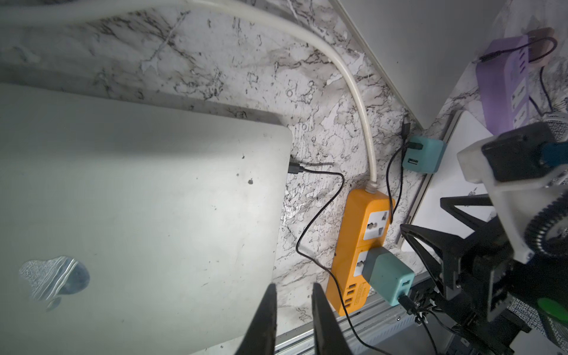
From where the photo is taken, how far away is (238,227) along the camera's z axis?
6.65 inches

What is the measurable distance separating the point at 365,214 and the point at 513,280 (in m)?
0.122

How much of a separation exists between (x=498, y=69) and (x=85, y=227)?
0.446 meters

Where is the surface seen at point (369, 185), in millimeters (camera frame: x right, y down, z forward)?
(93, 6, 232)

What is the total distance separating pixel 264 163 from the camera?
0.161 metres

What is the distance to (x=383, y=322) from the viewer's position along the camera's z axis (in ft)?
1.269

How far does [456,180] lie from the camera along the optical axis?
319 mm

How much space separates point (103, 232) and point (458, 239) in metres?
0.274

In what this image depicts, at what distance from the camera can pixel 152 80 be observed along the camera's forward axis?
0.409 feet

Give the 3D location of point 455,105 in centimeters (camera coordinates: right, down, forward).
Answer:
(23.1, -9.9, 27.7)

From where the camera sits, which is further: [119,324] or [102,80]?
[119,324]

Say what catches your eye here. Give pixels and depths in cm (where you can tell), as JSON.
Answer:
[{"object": "white cord", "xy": [353, 82]}, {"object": "plugged charger", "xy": [387, 274], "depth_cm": 21.7}, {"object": "thin black cable", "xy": [320, 215]}]

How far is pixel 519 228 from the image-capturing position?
149 mm

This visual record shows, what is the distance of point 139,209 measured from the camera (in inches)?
5.26

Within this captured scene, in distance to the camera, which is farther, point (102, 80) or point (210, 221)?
point (210, 221)

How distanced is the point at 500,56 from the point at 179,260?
42.2cm

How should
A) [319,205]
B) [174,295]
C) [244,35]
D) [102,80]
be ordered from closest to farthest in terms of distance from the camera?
[102,80]
[244,35]
[174,295]
[319,205]

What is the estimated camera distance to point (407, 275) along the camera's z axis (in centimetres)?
20.9
